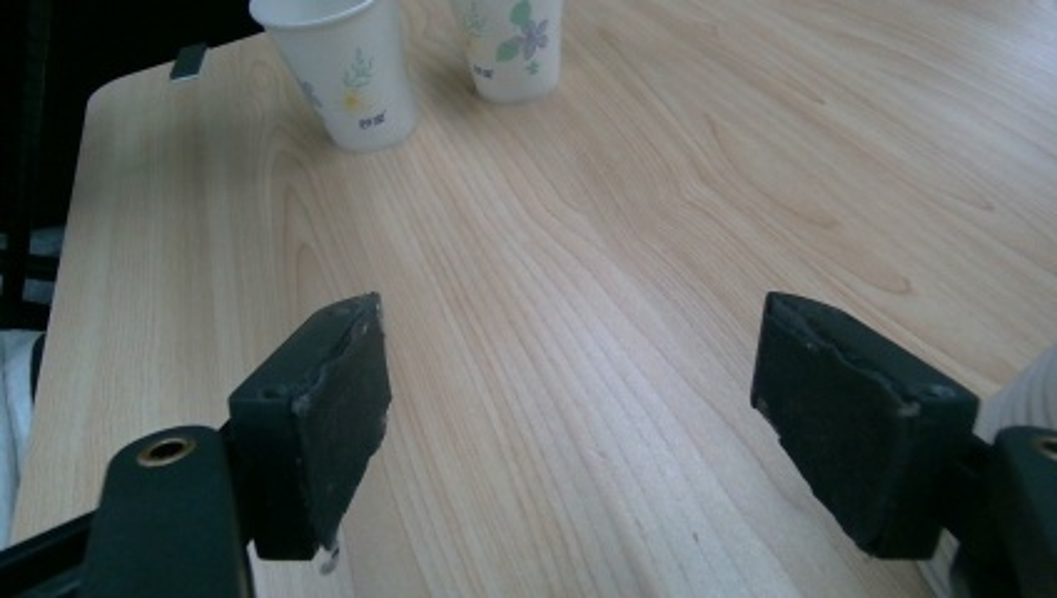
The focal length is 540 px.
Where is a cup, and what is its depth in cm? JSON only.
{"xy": [512, 28], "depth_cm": 28.5}
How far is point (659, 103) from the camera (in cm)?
30.9
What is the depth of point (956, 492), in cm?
6.6
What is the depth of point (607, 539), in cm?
17.2
